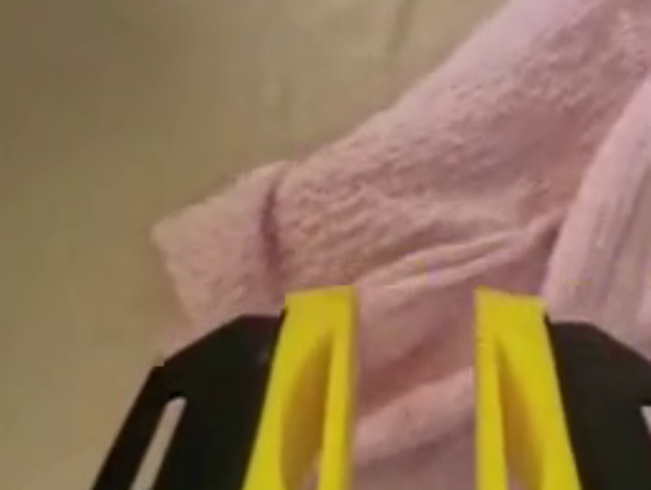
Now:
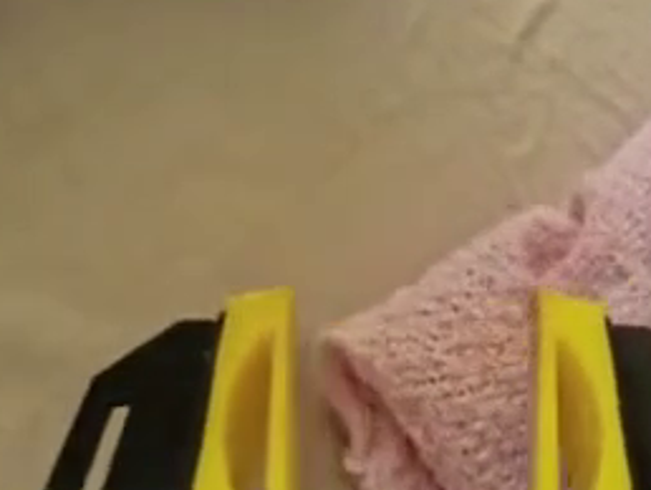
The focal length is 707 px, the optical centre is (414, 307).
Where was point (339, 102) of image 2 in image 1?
[230, 203]
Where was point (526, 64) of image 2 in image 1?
[401, 71]
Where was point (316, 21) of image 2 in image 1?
[181, 128]
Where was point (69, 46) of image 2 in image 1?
out of view
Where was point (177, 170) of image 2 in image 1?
[114, 334]
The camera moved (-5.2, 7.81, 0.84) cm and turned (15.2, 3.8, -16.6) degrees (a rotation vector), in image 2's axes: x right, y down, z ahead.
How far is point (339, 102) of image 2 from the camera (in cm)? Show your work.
Match in image 1: (230, 203)
Lens distortion: small
Corrected for the turn = (230, 203) rotated by (-15.2, -3.8, 16.6) degrees = (193, 333)
Parallax in y = 333 - 102 = 231 px
Pixels from centre = 333 - 307 = 26 px
Depth = (focal length * move down - pixels from centre * move ahead) / parallax = (707 * 7.81 - 26 * 0.84) / 231 = (5521.67 - 21.84) / 231 = 5499.83 / 231 = 23.8 cm
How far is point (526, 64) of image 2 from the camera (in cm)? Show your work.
Match in image 1: (401, 71)
Lens distortion: too large to triangulate
Depth by eye ≈ 27.5 cm
